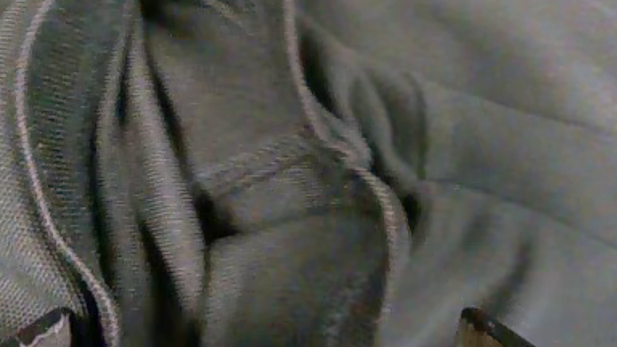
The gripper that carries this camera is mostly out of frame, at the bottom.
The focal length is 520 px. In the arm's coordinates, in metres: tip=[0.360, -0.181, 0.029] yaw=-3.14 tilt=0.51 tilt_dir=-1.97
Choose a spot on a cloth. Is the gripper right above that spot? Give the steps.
Cloth: at (224, 182)
Going straight down, the gripper lands at: (234, 282)
Error right in the image ≈ -0.003 m
Error up in the image ≈ 0.026 m
Image right, in the arm's axes = (cos(yaw), sin(yaw)) = (cos(-3.14), sin(-3.14)) = (-1.000, -0.002)
Image up, in the arm's axes = (-sin(yaw), cos(yaw)) = (0.002, -1.000)
Move = error right × image right + error up × image up = -0.003 × (-1.000, -0.002) + 0.026 × (0.002, -1.000) = (0.003, -0.026) m
New position = tip + move = (0.360, -0.181) + (0.003, -0.026) = (0.363, -0.207) m
Length of the move = √(0.003² + (-0.026)²) = 0.026 m
Lined up (within 0.02 m)? 0.026 ≥ 0.02, so no
